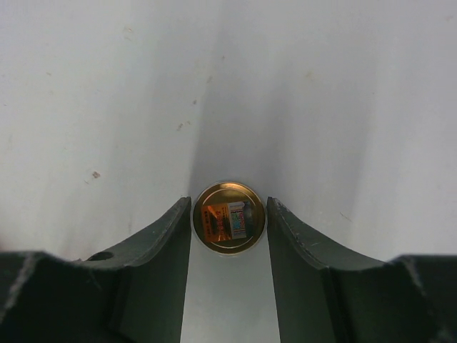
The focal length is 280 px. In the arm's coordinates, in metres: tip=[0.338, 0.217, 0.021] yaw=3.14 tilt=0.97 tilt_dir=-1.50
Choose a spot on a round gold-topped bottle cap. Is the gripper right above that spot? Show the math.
Round gold-topped bottle cap: at (228, 227)
Where the gripper would land: (229, 204)
Error right in the image ~ 0.000 m
Error up in the image ~ -0.011 m
Image right, in the arm's axes = (cos(yaw), sin(yaw)) = (cos(3.14), sin(3.14)) = (-1.000, 0.002)
Image up, in the arm's axes = (-sin(yaw), cos(yaw)) = (-0.002, -1.000)
Move = error right * image right + error up * image up = 0.000 * (-1.000, 0.002) + (-0.011) * (-0.002, -1.000) = (0.000, 0.011) m
Target = tip + move = (0.338, 0.217) + (0.000, 0.011) = (0.338, 0.228) m
Distance to move = sqrt(0.000**2 + 0.011**2) = 0.011 m
Lined up (within 0.02 m)? 0.011 < 0.02, so yes
